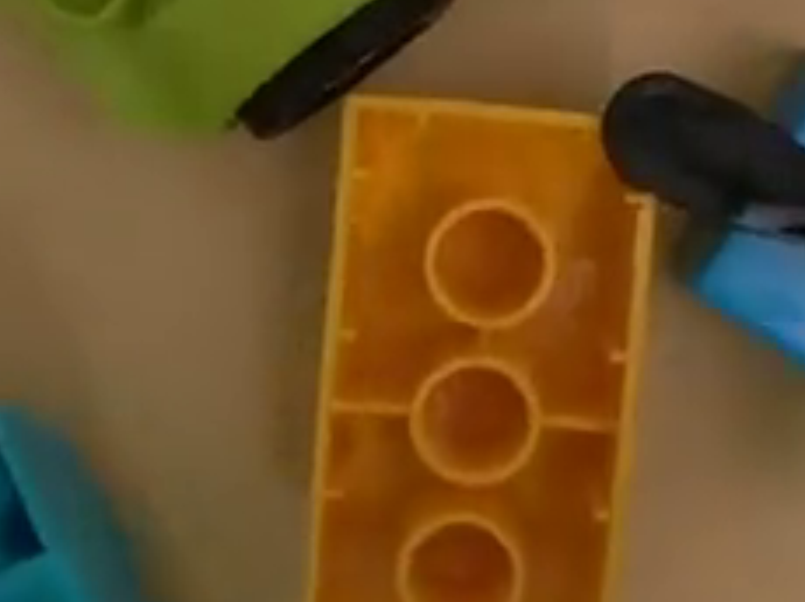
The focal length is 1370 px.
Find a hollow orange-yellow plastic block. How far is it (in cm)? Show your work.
Pixel: (488, 278)
Endpoints: (318, 404), (628, 432)
Size in the image = √((628 - 318)² + (432 - 404)²) = 311 px
True size ≈ 3.2 cm
Depth = focal length · true size / size in the image = 1370 · 3.2 / 311 = 14.1 cm
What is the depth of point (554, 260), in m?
0.14
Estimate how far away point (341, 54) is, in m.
0.14
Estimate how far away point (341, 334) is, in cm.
14.3
